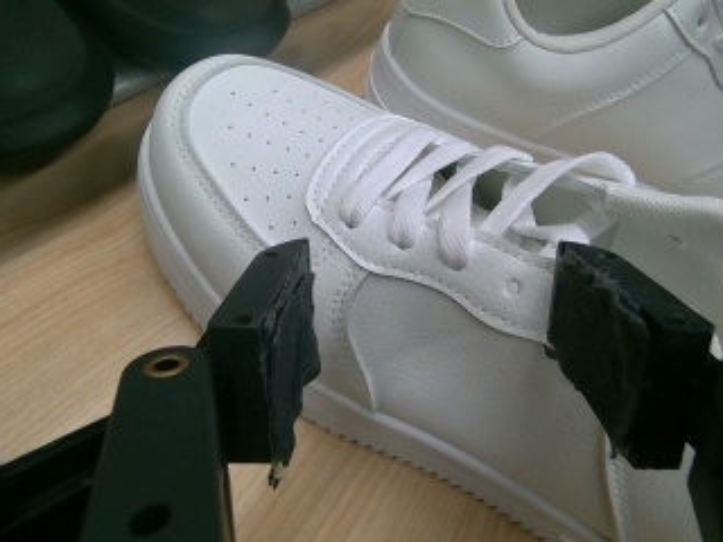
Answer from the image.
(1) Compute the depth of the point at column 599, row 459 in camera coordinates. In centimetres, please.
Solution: The z-distance from the camera to the point at column 599, row 459 is 11.4 centimetres.
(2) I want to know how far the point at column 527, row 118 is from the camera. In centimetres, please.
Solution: The range from the camera to the point at column 527, row 118 is 22.4 centimetres.
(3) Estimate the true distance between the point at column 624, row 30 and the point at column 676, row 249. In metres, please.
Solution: The estimated distance from the point at column 676, row 249 to the point at column 624, row 30 is 0.125 metres.
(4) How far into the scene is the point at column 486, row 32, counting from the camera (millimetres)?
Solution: The range from the camera to the point at column 486, row 32 is 210 millimetres.
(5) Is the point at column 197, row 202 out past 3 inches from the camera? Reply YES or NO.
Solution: YES
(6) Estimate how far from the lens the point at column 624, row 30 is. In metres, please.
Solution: The range from the camera to the point at column 624, row 30 is 0.202 metres.
